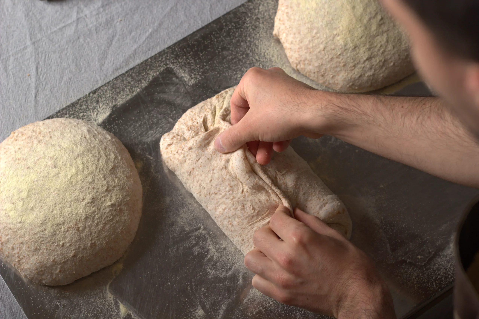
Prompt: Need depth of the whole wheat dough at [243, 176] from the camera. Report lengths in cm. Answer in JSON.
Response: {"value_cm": 71.3}

